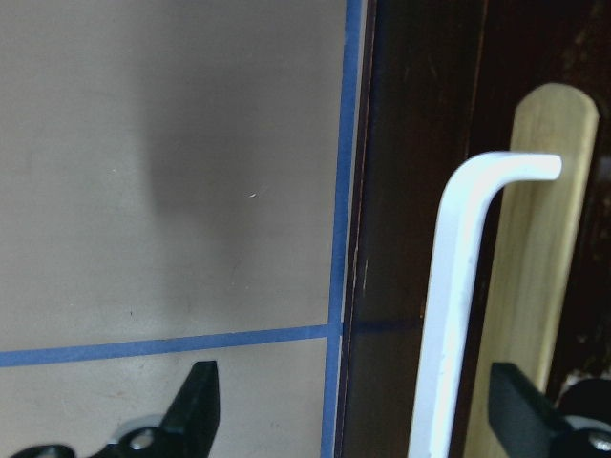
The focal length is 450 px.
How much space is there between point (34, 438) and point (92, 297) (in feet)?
0.34

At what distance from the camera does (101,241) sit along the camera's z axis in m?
0.27

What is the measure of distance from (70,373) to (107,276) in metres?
0.07

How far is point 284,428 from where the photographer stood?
0.33 metres

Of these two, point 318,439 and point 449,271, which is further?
point 318,439

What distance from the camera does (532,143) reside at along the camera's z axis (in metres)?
0.14

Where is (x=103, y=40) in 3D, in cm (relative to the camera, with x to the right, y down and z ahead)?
(-11.3, -10.1, 24.0)

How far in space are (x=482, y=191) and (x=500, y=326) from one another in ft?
0.18

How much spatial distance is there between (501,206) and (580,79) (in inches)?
1.77

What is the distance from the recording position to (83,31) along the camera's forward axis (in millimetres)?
236

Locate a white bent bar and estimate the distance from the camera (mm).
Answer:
[457,287], 133 mm

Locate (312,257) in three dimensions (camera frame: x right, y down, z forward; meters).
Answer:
(-0.001, 0.020, 0.305)

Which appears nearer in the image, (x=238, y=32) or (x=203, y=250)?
(x=238, y=32)

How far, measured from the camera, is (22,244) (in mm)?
255

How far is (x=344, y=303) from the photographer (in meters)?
0.32

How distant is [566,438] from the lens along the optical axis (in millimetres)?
103

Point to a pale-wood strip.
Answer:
(540, 247)

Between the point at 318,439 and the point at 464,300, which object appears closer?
the point at 464,300

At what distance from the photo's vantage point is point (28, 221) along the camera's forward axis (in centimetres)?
25.2
